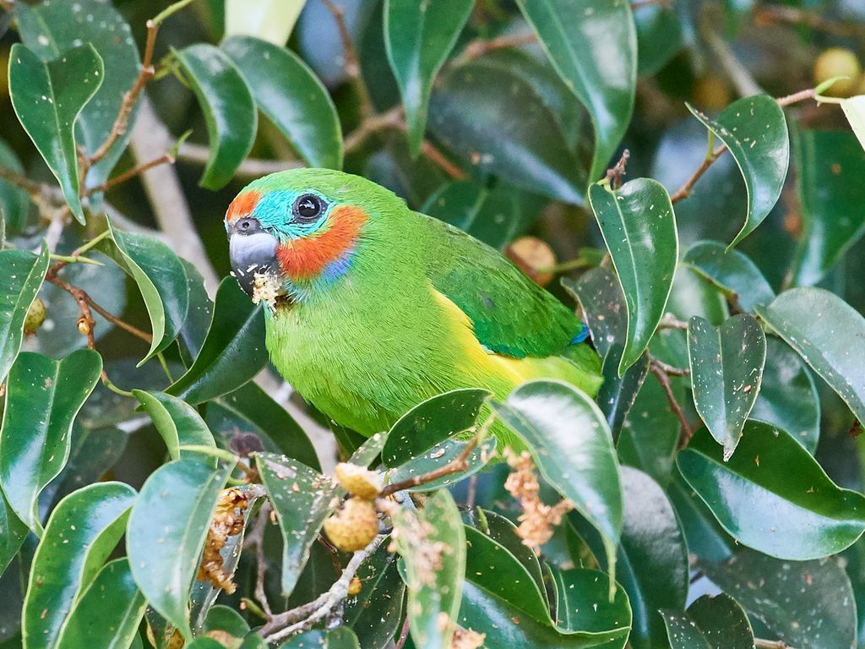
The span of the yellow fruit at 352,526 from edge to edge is 0.014 m.
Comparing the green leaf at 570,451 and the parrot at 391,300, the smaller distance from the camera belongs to the green leaf.
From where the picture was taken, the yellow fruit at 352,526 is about 0.377 m away.
